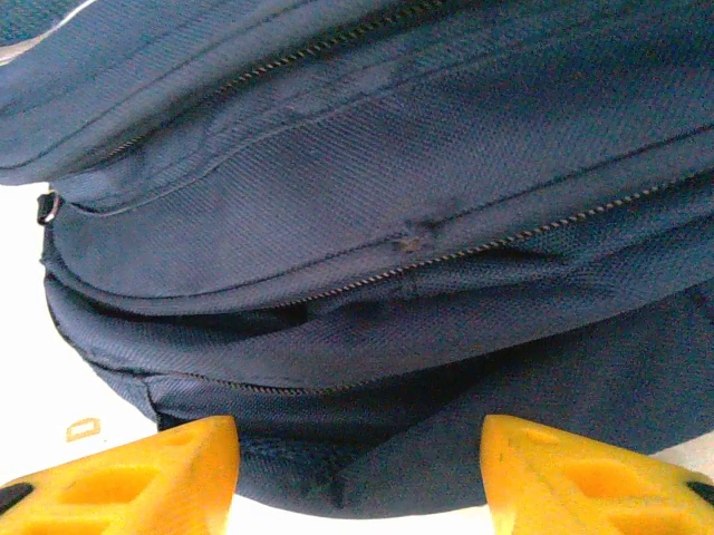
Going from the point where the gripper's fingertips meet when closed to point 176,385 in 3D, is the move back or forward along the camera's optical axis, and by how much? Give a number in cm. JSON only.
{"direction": "forward", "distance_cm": 2.5}

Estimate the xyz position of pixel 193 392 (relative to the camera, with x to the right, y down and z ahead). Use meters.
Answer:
(-0.044, 0.033, 0.118)

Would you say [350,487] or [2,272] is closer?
[350,487]

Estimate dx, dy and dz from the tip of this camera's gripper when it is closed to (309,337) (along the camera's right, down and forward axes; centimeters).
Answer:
(-1.2, -2.0, 1.1)

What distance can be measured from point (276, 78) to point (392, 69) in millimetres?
27

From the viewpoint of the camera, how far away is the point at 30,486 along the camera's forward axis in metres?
0.063

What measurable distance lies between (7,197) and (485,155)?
1.149ft

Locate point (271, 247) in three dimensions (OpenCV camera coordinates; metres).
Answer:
(-0.019, -0.006, 0.100)

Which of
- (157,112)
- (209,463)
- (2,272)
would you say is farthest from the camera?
(2,272)

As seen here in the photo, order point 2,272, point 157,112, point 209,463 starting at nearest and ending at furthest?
point 209,463, point 157,112, point 2,272

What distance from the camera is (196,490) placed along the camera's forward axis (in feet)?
0.233

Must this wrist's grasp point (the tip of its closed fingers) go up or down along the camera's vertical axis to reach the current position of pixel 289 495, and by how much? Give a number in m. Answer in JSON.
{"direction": "down", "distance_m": 0.022}

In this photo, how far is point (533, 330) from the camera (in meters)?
0.093

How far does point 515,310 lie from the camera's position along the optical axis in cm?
9.3

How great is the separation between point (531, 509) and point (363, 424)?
2.08 inches

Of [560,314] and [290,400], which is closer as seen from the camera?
[560,314]

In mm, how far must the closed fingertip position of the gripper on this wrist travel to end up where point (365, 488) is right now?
23

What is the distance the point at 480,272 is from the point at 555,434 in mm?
34

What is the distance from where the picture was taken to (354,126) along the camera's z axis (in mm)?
91

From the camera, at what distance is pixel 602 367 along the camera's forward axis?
0.107 m

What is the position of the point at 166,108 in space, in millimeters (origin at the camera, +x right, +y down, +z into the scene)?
(-46, -39, 104)

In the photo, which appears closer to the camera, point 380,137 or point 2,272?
point 380,137

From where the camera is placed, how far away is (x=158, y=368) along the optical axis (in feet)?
0.383

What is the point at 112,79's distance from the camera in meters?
0.105

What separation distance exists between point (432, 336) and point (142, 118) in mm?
87

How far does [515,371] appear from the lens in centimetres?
10.9

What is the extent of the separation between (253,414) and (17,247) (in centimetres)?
26.5
